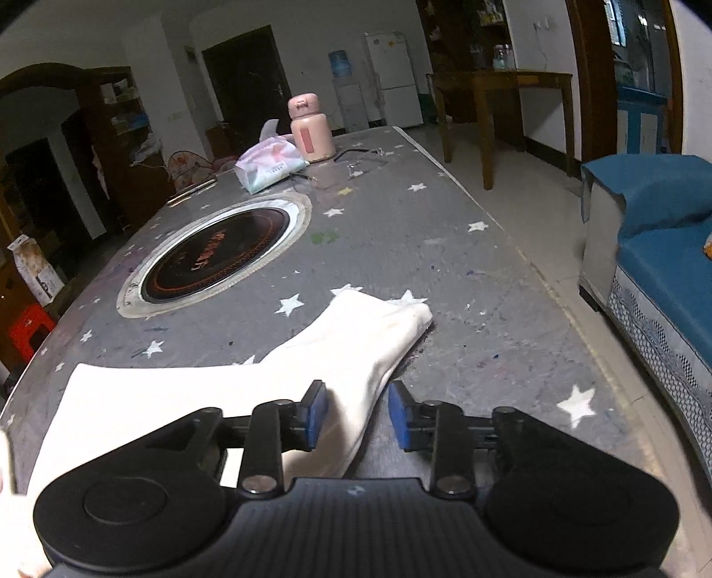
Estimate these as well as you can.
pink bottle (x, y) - (309, 128)
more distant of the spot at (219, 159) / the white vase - No white vase visible
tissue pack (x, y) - (269, 164)
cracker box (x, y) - Not in this picture
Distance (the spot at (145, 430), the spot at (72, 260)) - 4.97 m
